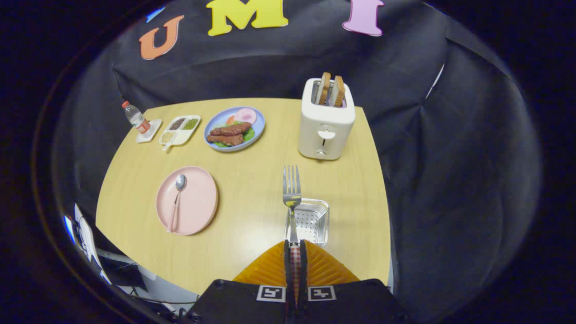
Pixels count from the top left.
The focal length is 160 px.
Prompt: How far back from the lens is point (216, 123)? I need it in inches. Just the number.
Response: 21.0

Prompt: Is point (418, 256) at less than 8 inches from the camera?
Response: No

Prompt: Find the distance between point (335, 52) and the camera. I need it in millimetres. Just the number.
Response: 508

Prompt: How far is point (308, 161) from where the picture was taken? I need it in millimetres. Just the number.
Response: 457

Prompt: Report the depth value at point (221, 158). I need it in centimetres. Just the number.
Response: 46.3

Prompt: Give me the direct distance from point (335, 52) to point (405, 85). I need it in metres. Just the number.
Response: 0.381

